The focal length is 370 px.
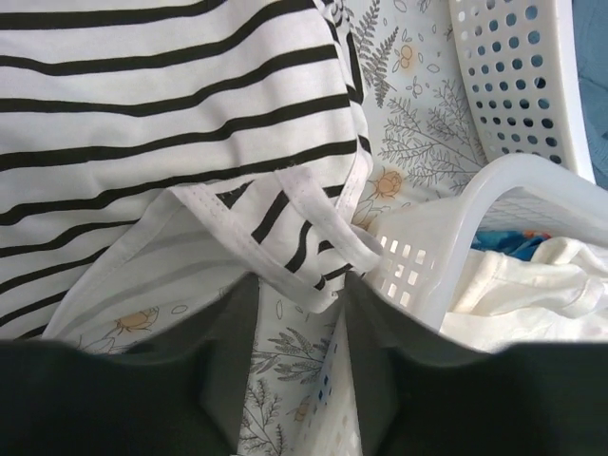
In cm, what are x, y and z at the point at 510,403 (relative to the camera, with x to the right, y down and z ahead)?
(1.8, 1.5, 3.3)

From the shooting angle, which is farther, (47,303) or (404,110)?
(404,110)

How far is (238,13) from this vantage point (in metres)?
0.146

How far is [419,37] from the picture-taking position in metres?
0.238

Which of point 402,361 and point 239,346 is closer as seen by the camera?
point 402,361

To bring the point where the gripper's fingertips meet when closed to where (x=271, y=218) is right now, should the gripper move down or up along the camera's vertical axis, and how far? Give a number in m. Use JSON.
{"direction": "up", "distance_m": 0.024}

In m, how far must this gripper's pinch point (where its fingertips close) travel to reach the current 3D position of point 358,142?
0.064

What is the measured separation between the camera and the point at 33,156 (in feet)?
0.403

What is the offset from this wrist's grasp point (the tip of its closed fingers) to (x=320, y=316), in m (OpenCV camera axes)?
(0.012, 0.037, 0.098)

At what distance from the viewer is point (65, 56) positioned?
138mm

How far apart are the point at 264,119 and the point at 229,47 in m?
0.036

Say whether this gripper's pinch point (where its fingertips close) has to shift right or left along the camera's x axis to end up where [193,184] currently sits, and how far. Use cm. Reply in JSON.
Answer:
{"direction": "left", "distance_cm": 4.4}

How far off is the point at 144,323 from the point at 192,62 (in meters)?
0.133

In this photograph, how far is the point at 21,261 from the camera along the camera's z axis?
0.472ft

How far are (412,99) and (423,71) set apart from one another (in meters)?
0.019

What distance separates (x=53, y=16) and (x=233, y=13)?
0.213 ft

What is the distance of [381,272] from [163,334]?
0.435 feet

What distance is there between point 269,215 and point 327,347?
0.138 metres

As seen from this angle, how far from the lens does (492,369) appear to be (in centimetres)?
3.6

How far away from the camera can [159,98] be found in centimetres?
15.0

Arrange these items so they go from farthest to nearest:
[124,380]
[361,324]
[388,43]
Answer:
[388,43], [361,324], [124,380]

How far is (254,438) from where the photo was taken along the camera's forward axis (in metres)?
0.246

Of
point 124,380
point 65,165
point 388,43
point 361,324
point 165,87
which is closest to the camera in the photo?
point 124,380

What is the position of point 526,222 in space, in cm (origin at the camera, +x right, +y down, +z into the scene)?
(12.8, -0.5, 21.4)

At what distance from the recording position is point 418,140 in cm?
25.4

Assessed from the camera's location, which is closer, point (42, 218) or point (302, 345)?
point (42, 218)

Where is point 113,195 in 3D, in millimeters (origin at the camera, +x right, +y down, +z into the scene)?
(-73, -14, 143)
